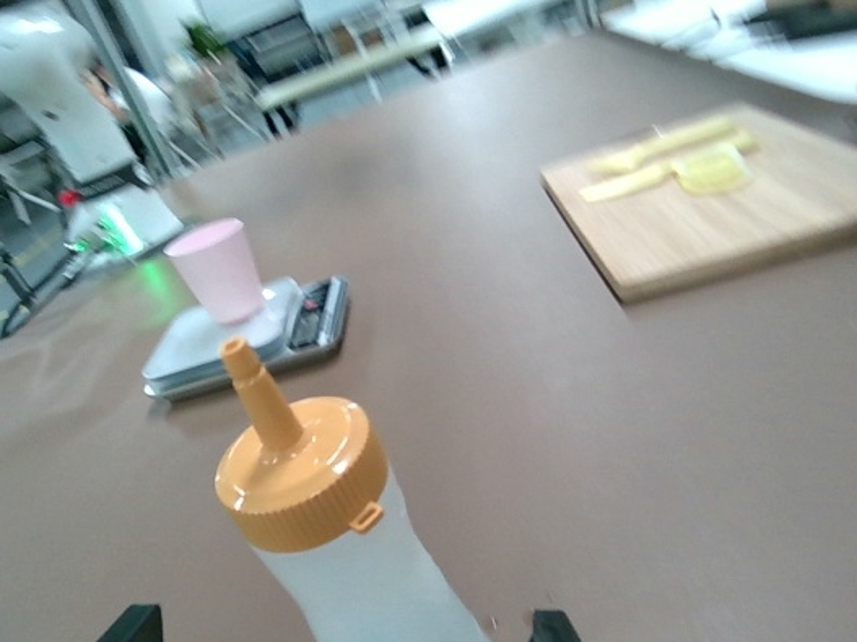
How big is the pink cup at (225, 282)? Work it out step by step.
Actual span ≈ 9.8 cm
Edge pixels: (198, 228), (244, 318)
Span in the image = √((244 - 198)² + (318 - 228)²) = 101 px
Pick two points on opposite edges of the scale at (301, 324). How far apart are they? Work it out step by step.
Actual span ≈ 20.6 cm
Edge pixels: (145, 364), (347, 305)
Span in the image = √((347 - 145)² + (364 - 305)²) = 210 px
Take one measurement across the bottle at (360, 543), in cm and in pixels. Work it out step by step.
Actual span ≈ 4.5 cm
Edge pixels: (284, 586), (408, 517)
Span in the image = √((408 - 284)² + (586 - 517)²) = 142 px
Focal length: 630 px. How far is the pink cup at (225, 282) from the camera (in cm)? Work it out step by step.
Depth = focal length × actual span / span in the image = 630 × 9.8 / 101 = 61.1 cm
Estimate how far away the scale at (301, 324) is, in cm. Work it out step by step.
Depth = focal length × actual span / span in the image = 630 × 20.6 / 210 = 61.8 cm
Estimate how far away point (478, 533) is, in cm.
35.2
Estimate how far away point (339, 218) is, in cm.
92.8
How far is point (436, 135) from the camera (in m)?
1.15
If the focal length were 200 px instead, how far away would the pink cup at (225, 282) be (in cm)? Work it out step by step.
Depth = focal length × actual span / span in the image = 200 × 9.8 / 101 = 19.4 cm
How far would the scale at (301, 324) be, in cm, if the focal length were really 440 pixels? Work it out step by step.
Depth = focal length × actual span / span in the image = 440 × 20.6 / 210 = 43.2 cm
